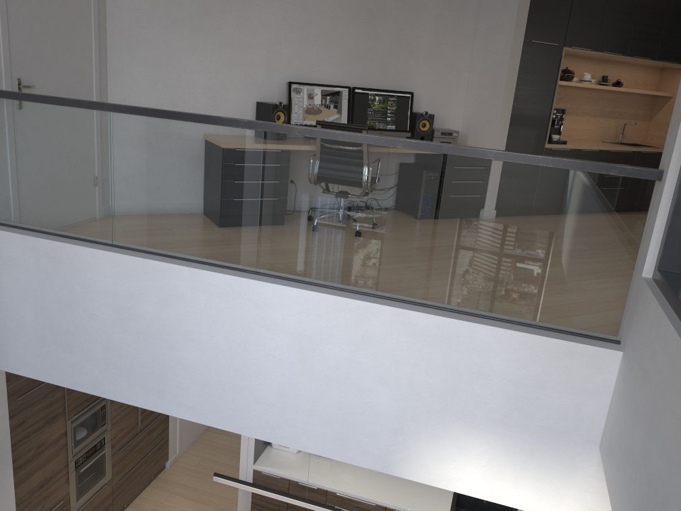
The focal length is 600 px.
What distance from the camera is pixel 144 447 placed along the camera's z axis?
6.61m

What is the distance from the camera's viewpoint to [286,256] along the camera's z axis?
350cm

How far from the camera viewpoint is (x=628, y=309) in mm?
3020

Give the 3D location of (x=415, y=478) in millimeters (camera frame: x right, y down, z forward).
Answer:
(441, 1312, 3512)

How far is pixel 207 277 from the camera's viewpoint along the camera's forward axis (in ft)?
11.7

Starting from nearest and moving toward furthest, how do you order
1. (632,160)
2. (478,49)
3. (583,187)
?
1. (583,187)
2. (478,49)
3. (632,160)

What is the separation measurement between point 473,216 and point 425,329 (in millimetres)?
667

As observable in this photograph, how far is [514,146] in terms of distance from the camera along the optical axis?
21.6 ft

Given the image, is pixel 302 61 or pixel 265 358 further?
pixel 302 61

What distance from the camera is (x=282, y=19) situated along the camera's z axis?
556cm

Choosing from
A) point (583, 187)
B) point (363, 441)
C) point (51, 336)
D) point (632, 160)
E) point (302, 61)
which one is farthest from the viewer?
point (632, 160)

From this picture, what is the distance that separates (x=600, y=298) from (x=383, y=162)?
1317mm

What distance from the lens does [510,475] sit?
3330mm

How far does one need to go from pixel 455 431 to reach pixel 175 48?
3.94m

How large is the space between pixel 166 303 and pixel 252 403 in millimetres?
823

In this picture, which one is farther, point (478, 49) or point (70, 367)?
point (478, 49)

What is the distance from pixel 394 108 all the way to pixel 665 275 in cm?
399

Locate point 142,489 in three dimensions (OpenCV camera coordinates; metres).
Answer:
(-2.25, 2.66, 6.80)

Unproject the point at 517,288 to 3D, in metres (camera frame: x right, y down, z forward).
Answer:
(0.93, 0.17, 3.16)

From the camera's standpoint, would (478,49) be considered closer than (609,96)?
Yes

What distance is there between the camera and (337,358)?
346cm

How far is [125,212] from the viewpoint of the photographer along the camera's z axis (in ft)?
12.3

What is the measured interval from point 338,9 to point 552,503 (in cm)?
465
